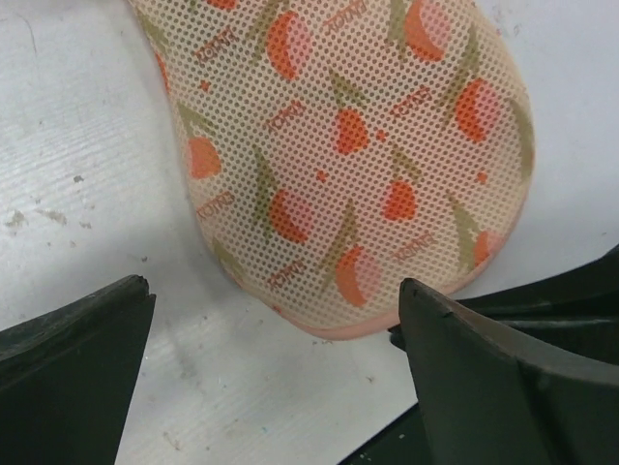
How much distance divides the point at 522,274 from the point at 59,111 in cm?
34.0

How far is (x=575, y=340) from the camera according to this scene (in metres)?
0.17

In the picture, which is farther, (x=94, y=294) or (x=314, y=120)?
(x=314, y=120)

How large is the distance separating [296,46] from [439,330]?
0.487 feet

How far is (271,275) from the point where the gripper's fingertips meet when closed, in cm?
5.8

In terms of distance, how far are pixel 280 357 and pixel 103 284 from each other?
108 mm

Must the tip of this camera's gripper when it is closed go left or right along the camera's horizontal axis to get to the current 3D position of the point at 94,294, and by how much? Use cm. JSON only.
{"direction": "left", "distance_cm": 4.9}

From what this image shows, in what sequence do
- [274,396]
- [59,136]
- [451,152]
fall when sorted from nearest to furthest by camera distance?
[59,136] → [451,152] → [274,396]

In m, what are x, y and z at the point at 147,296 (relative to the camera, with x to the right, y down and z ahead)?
(-0.057, 0.023, 0.144)

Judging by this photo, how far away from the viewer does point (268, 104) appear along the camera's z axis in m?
0.20

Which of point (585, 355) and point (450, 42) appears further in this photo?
point (450, 42)

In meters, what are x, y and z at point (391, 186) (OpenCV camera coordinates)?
(0.041, -0.023, 0.216)

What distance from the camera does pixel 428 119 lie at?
0.22 m

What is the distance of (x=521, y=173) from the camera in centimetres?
22.2

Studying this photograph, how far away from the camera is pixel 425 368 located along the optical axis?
0.397 ft

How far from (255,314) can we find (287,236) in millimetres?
60

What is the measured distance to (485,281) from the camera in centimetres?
32.5

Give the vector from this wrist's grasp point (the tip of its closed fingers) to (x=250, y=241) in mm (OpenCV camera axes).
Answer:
(-16, -14, 56)

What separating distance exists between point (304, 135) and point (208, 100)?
0.05m

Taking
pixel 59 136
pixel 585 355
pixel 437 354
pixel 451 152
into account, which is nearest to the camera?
pixel 437 354

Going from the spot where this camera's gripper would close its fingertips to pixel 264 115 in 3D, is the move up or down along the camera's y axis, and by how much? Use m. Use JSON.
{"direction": "up", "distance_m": 0.075}

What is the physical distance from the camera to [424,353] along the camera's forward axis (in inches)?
4.82

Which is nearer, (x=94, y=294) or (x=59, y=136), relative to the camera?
(x=94, y=294)

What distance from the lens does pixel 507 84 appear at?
0.708 feet

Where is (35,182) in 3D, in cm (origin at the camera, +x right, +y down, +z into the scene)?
(-12.8, -2.3, 18.8)

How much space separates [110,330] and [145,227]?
106 mm

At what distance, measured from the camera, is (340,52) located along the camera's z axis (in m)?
0.20
